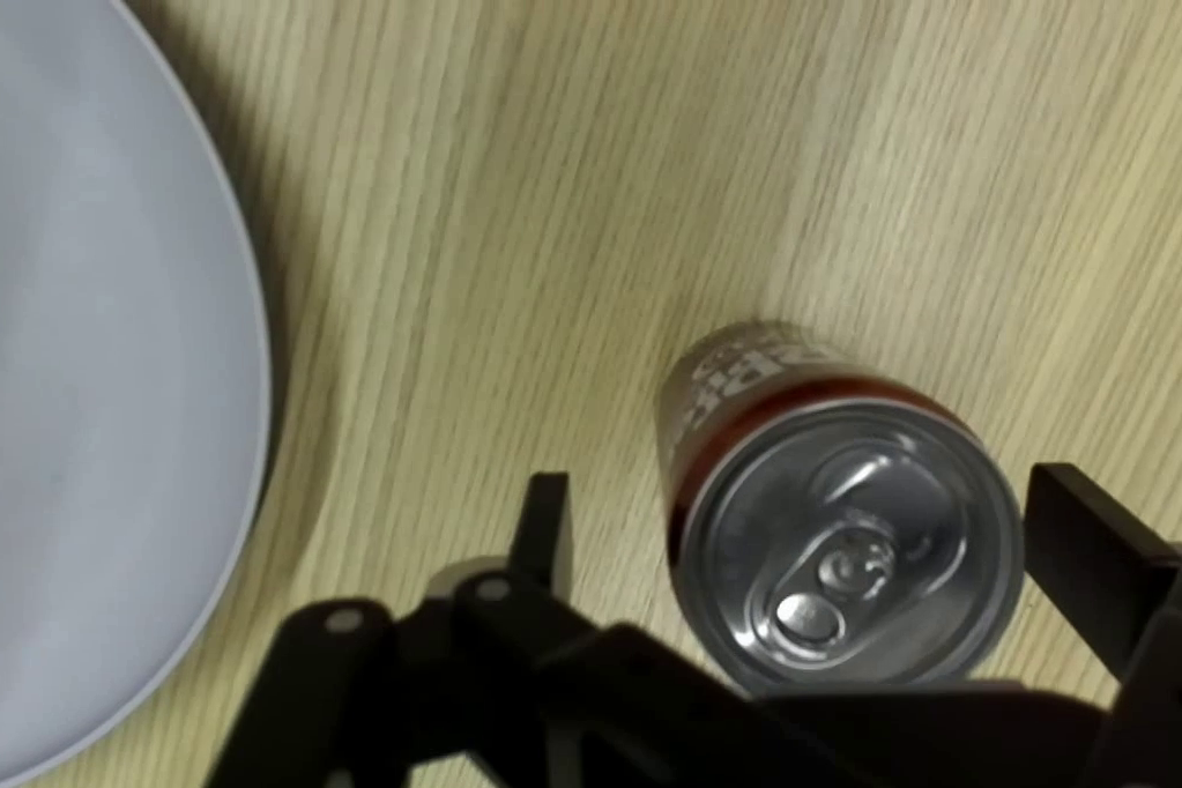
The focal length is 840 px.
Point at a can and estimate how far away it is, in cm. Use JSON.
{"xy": [845, 518], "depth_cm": 13.1}
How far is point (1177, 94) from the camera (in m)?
0.22
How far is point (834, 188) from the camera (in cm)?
22.2
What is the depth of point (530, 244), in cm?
22.4
